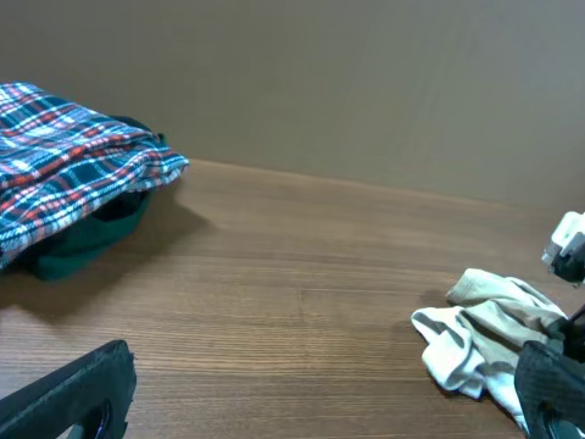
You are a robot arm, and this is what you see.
Operator: Give me the side offset to the dark green garment at x=57, y=256, measured from the fingertips. Use inches. Roughly is fine. Number only. Positive means left.
Robot: +9
Operator: How far is the white cloth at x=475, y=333 laterally from where the fingertips are, in inches? Roughly is fine. Number only. Use signs: + is left.
Robot: -5
Operator: Robot, how far forward along the approach axis is the dark green garment at x=57, y=256 from your fingertips, in inches? Roughly is fine. Number only.
Robot: 8
